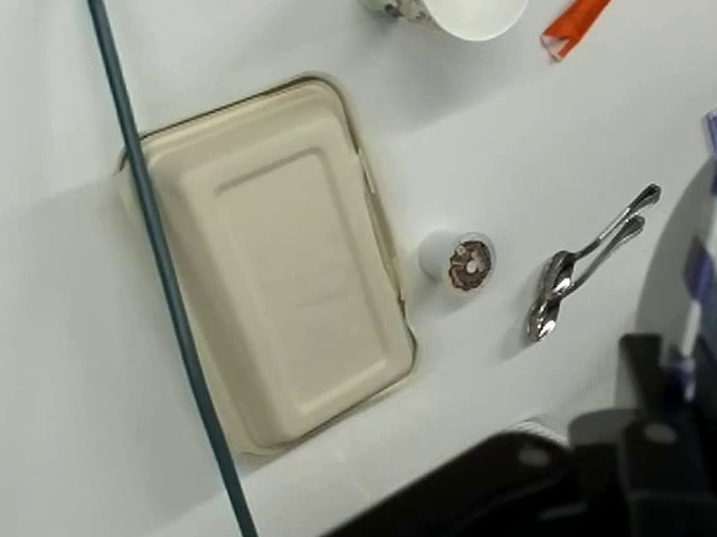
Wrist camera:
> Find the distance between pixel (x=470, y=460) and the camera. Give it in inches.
About 4.7 in
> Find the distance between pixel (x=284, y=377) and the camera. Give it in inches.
About 23.4 in
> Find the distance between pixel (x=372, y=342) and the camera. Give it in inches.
About 24.5 in
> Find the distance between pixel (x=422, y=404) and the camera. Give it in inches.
About 29.4 in
